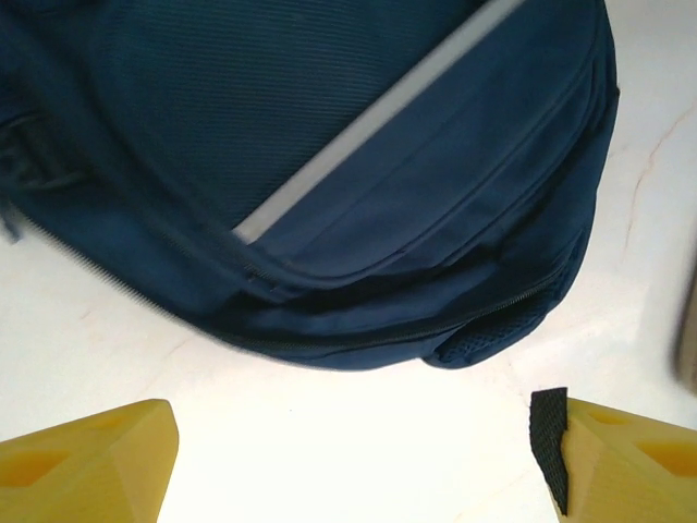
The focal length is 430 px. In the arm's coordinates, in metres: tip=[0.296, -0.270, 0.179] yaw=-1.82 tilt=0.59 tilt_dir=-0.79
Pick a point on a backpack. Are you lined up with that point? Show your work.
Backpack: at (342, 184)
Where the gripper would land: (278, 341)
Gap right in the image ≈ 0.026 m
Gap up in the image ≈ 0.072 m
Image right, in the arm's axes = (cos(yaw), sin(yaw)) = (cos(-1.82), sin(-1.82)) = (-0.247, -0.969)
Image up, in the arm's axes = (-sin(yaw), cos(yaw)) = (0.969, -0.247)
Move = gap right × image right + gap up × image up = 0.026 × (-0.247, -0.969) + 0.072 × (0.969, -0.247) = (0.063, -0.043) m
New position = tip + move = (0.296, -0.270) + (0.063, -0.043) = (0.359, -0.313) m
Length of the move = √(0.063² + (-0.043)²) = 0.076 m
Lined up (within 0.02 m)? 0.076 ≥ 0.02, so no
